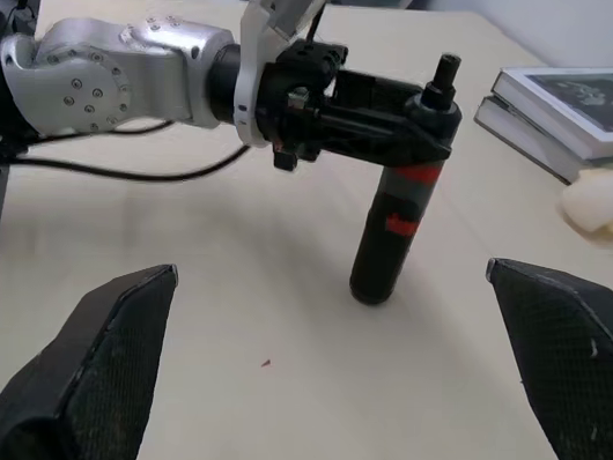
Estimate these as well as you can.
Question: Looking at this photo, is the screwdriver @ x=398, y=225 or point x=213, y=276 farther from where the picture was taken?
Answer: Point x=213, y=276.

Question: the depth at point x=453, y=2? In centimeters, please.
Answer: 94 cm.

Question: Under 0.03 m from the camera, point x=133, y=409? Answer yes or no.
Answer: No.

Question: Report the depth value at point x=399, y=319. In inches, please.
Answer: 13 in.

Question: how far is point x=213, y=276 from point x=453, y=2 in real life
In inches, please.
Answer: 34 in.

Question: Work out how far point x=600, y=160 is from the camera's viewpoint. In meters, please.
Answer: 0.48 m.

